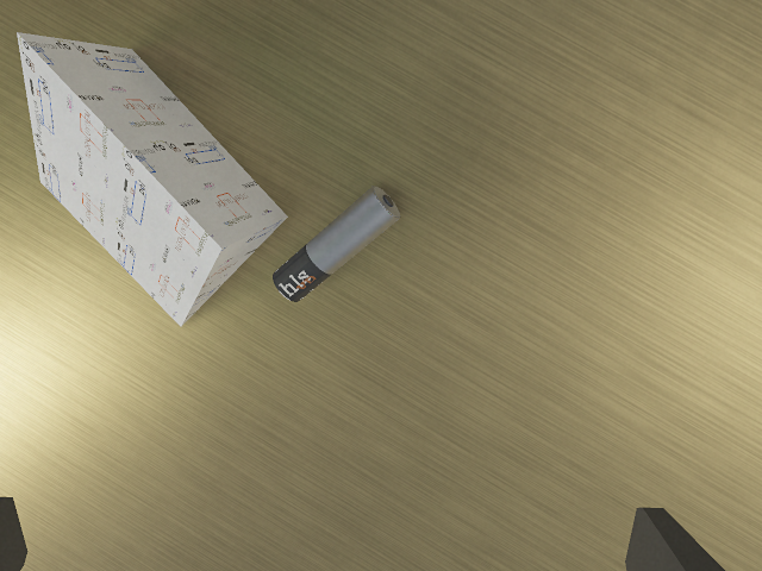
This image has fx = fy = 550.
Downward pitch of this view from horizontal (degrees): 68°
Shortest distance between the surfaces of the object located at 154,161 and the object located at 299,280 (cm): 1.5 centimetres
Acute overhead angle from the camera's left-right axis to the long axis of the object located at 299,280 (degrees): 41°
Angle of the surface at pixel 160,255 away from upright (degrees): 55°
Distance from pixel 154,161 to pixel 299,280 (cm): 7.8 centimetres
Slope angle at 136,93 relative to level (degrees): 90°
